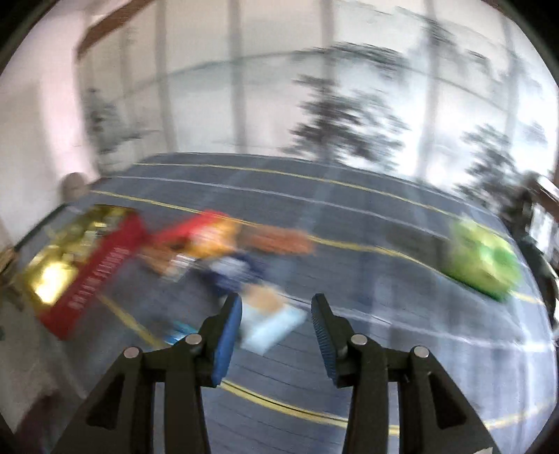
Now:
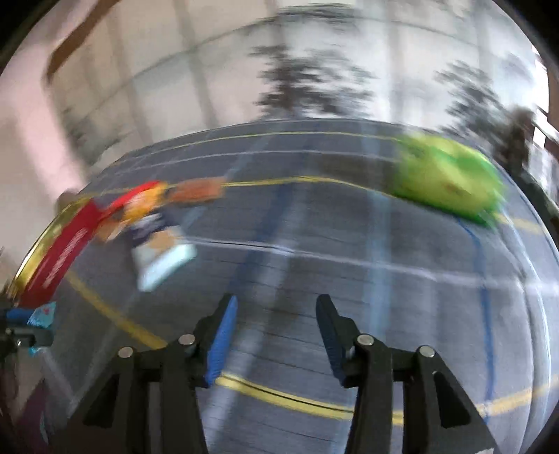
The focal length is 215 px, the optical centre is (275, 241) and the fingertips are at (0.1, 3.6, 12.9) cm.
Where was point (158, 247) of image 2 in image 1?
[263, 306]
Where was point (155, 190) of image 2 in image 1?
[230, 228]
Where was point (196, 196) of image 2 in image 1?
[286, 249]
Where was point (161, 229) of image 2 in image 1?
[256, 283]
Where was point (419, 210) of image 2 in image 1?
[463, 291]
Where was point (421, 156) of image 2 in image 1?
[471, 247]
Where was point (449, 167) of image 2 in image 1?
[488, 259]
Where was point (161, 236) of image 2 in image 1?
[262, 294]
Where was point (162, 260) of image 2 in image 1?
[272, 323]
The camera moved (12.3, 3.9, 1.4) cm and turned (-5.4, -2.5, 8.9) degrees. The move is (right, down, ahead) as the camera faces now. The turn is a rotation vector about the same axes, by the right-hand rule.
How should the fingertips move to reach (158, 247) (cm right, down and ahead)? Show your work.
In image 1: (263, 306)
Lens distortion: too large to triangulate
Estimated depth ≈ 19.1 cm
Right of the camera ≈ -11.6 cm
Down from the camera ≈ 0.6 cm
From the fingertips = (right, down, depth) − fingertips = (-11.6, 0.6, 19.1) − (0.1, 3.6, 12.9) = (-11.7, -3.0, 6.2) cm
Between the fingers? no
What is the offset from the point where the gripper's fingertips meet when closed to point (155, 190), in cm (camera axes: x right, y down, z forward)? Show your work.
In image 1: (230, 228)
Lens distortion: too large to triangulate
Estimated depth ≈ 27.6 cm
Right of the camera ≈ -17.7 cm
Down from the camera ≈ -7.5 cm
From the fingertips = (right, down, depth) − fingertips = (-17.7, -7.5, 27.6) − (0.1, 3.6, 12.9) = (-17.8, -11.1, 14.7) cm
Between the fingers? no
